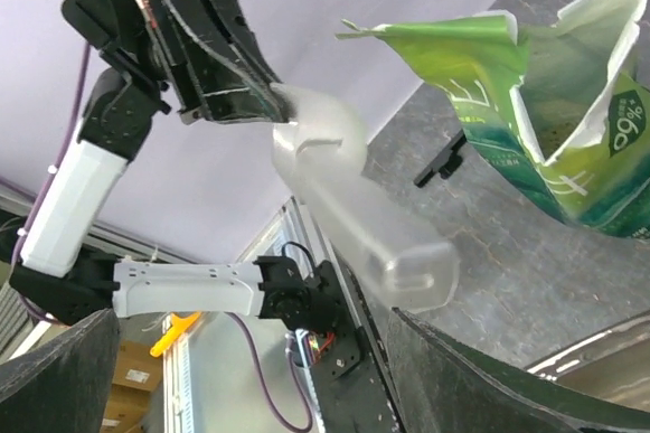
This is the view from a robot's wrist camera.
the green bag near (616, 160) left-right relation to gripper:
right
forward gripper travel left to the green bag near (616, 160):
15.5 centimeters
